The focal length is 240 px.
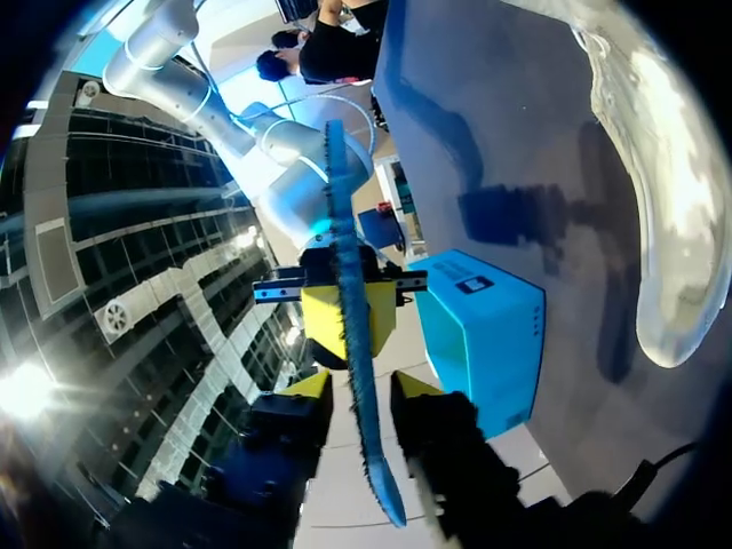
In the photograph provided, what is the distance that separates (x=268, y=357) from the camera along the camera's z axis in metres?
5.800

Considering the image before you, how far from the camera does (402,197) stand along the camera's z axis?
165.8 centimetres

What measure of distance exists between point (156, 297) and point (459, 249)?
4614 millimetres

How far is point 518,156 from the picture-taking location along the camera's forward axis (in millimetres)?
236

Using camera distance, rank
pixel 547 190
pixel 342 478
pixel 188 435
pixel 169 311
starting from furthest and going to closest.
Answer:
pixel 169 311
pixel 188 435
pixel 342 478
pixel 547 190

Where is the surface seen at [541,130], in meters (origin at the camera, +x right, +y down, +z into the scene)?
(0.196, -0.165, 0.174)

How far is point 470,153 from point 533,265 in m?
0.219

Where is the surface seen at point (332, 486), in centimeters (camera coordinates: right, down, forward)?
(-23.8, 156.0, 132.3)

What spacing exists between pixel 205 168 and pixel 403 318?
5.984 metres

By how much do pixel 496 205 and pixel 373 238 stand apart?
132.5cm

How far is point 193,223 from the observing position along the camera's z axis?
4354 millimetres

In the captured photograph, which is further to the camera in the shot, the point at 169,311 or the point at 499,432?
the point at 169,311

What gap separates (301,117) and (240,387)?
519.6 centimetres

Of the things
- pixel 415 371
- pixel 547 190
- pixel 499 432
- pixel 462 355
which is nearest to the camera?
pixel 547 190

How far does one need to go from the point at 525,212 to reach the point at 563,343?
193 millimetres

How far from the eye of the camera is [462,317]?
11.73 inches

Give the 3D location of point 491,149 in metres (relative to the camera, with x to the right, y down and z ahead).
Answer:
(0.191, -0.197, 0.288)

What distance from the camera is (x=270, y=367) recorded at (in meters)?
5.758

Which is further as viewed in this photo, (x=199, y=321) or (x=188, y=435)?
(x=199, y=321)

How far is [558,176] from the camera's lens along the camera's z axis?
0.181 m

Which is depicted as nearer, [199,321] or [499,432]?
[499,432]

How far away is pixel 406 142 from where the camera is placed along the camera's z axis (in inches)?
26.46

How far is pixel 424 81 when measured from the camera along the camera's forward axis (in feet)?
1.205
